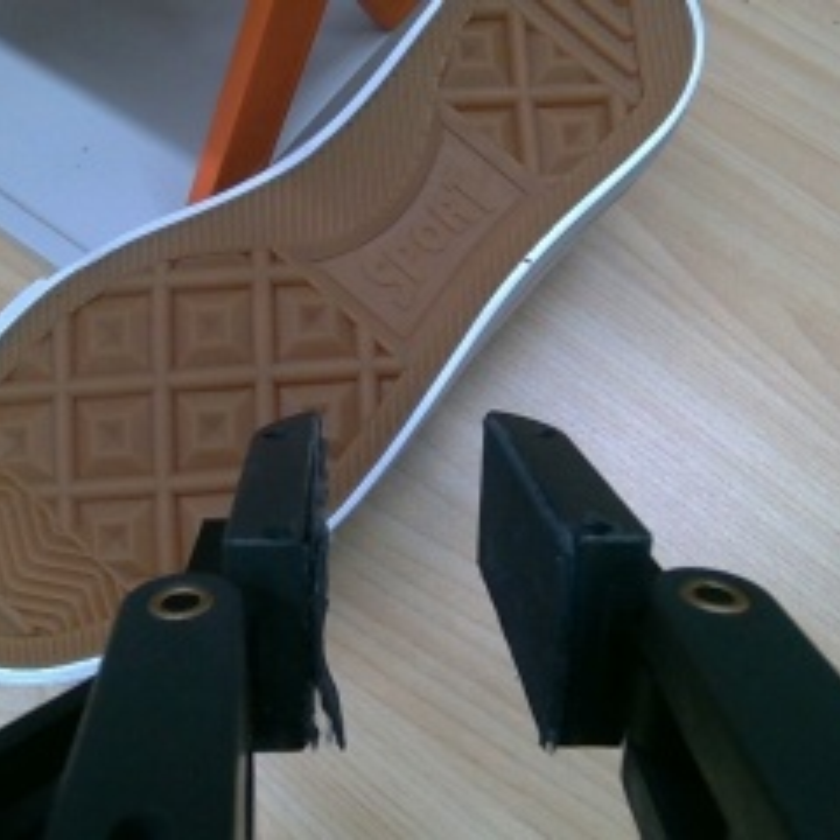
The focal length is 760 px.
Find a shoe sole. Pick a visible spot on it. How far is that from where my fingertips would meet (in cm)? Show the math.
Where the fingertips would meet: pixel (402, 464), depth ≈ 11.2 cm
Shoe sole: pixel (313, 295), depth ≈ 18.2 cm
Forward = object depth - fingertip depth = 18.2 - 11.2 = 7.0 cm
Right of the fingertips ≈ -1.6 cm
Down from the fingertips ≈ -3.6 cm
Distance = √(forward² + right² + down²) = √(7.0² + (-1.6)² + (-3.6)²) = 8.0 cm
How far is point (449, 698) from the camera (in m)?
0.209
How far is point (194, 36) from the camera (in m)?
0.264
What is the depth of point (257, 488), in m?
0.087
